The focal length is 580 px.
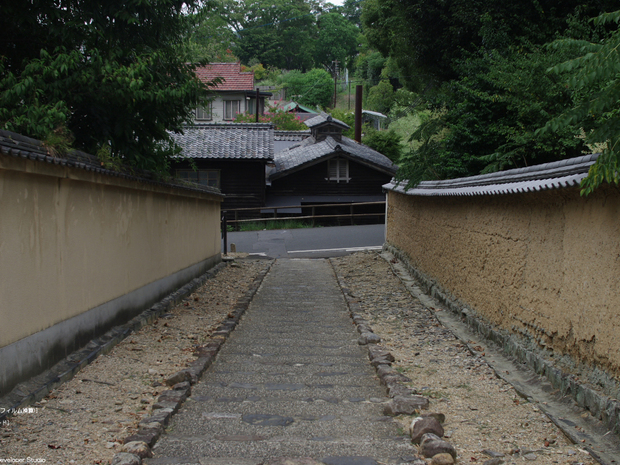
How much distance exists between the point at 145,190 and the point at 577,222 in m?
6.34

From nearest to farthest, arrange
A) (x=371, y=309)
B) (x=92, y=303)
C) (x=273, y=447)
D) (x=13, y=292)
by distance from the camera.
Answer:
(x=273, y=447)
(x=13, y=292)
(x=92, y=303)
(x=371, y=309)

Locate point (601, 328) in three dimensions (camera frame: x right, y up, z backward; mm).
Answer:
(2332, -768, -4673)

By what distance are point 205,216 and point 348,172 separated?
17.7m

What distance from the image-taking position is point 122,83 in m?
7.37

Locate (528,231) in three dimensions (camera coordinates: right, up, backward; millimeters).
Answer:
(2446, 11, -6530)

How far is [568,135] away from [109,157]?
7487 mm

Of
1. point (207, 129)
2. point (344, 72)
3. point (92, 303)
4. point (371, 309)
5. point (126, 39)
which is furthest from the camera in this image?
point (344, 72)

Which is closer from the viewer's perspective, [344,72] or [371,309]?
[371,309]

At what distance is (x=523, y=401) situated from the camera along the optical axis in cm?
515

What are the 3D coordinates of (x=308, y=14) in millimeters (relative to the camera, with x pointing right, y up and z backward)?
(-170, 24246, -64565)

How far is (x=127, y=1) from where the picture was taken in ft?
25.4

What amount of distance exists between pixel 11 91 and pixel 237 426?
500 centimetres

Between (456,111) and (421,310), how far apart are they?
15.9 feet

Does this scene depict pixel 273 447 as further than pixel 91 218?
No

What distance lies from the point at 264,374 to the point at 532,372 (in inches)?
106

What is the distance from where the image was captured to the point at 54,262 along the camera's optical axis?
18.7 feet

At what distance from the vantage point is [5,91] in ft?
22.7

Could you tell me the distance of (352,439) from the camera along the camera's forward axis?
4164 millimetres

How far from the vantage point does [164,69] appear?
8.45 meters

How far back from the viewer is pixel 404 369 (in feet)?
20.7

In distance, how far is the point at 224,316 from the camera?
9156 millimetres
